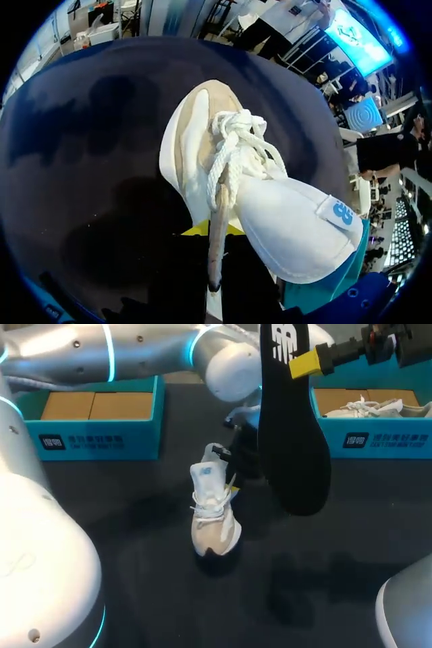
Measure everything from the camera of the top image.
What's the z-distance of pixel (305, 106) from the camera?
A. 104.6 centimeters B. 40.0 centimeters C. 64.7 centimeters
B.
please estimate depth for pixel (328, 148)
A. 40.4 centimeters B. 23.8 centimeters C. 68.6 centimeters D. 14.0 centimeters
A.
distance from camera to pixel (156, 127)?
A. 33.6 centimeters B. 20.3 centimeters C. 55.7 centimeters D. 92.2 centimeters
B.
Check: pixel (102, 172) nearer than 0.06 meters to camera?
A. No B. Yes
A.
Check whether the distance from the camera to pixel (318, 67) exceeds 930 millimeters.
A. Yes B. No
A.
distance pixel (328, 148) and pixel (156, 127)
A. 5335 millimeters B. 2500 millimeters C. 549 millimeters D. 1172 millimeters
C.
